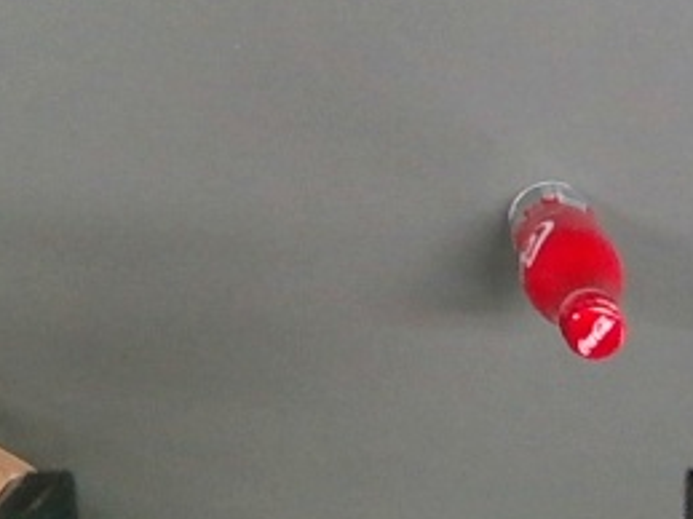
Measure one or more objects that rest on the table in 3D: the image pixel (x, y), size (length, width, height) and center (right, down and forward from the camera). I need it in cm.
1. red soda bottle: [571, 271]; [4.5, 3.8, 18.3]; [11.3, -0.2, 54.4] cm

